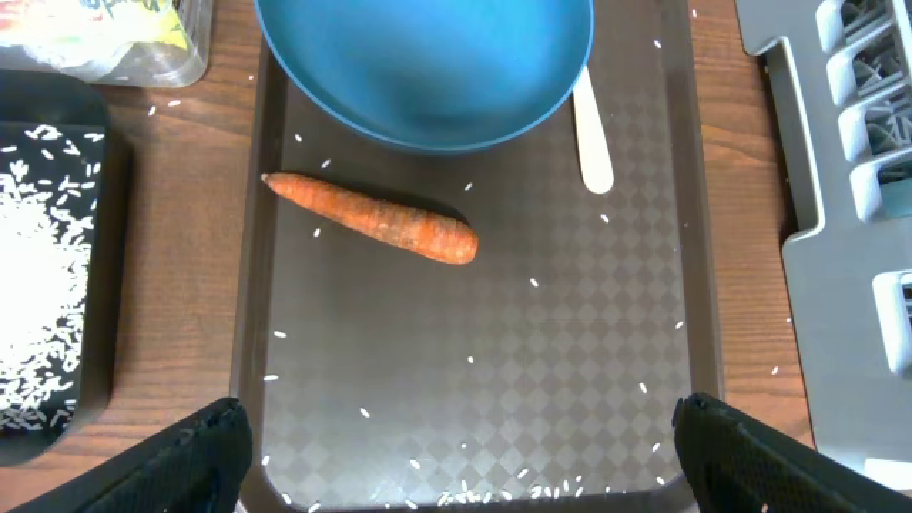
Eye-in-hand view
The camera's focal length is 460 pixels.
Q1. Do you need to move left to be aligned with the carrot seen at (416, 230)? Format: JSON
A1. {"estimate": true}

Q2. Homework: in the wrist camera image, how far above or below the gripper axis is the small light blue bowl seen at (442, 73) in centimetres? Format: JSON Use signs: + is up.
A2. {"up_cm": 4.6}

Q3. Sideways move to line up with the small light blue bowl seen at (442, 73), please. Answer in centimetres. Format: JSON Count right as positive.
A3. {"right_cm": -1.1}

Q4. The small light blue bowl seen at (442, 73) — how far ahead of the fingertips along the approach axis in centimetres? Format: JSON
A4. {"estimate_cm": 26.6}

Q5. Operator check: the tray seen at (368, 319) left or right of TCP? Format: JSON
A5. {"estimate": "left"}

Q6. 10 centimeters forward along the gripper axis — would that still leave it short of the carrot seen at (416, 230)? Format: JSON
A6. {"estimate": true}

Q7. How much further along its pointing direction must the tool tip go to reach the level of the tray seen at (368, 319) in centimetres? Format: JSON
A7. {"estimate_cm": 16.2}

